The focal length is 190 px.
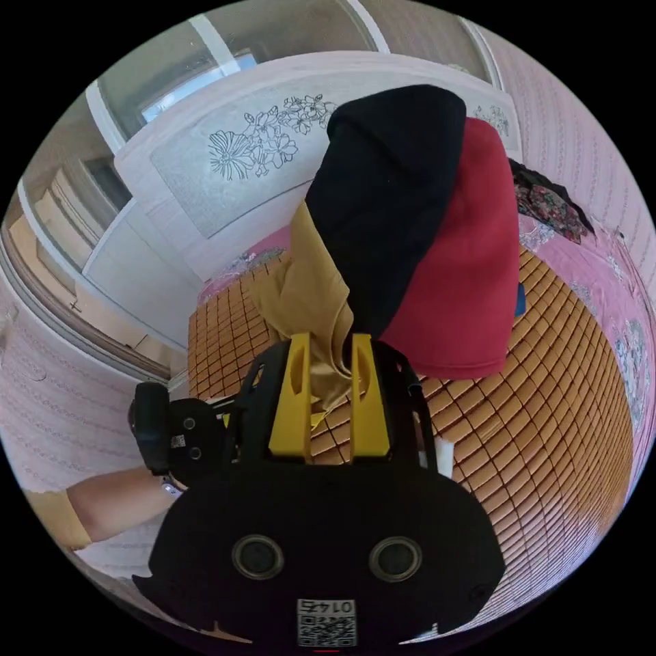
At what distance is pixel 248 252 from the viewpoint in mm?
501

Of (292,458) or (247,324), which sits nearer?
(292,458)

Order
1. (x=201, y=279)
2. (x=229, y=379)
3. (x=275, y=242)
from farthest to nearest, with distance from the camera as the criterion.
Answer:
1. (x=201, y=279)
2. (x=275, y=242)
3. (x=229, y=379)

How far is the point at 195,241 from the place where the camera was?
47.4 cm

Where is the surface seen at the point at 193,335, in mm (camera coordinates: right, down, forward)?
(-331, 4, 397)

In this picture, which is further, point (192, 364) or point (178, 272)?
point (178, 272)

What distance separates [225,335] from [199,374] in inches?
3.80

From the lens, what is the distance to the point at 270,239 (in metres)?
0.494

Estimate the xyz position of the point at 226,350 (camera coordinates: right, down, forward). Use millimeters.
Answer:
(-192, 31, 328)

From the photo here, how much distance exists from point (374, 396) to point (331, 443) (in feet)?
0.534

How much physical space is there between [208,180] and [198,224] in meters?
0.139

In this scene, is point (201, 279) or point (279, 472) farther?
point (201, 279)

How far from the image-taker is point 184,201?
37.8cm

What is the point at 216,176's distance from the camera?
1.229 feet

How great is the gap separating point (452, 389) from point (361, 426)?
18.4cm

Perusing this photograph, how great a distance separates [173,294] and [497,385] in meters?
1.059

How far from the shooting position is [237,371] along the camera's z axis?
29.7 centimetres

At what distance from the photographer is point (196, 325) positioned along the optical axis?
1.349ft

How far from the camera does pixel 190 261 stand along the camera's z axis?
50.9 centimetres

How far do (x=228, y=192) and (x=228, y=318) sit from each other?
38.8 cm

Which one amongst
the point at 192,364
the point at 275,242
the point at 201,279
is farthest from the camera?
the point at 201,279

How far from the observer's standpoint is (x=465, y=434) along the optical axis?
0.529 ft

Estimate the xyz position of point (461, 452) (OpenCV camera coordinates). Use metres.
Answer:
(0.144, 0.128, 0.153)
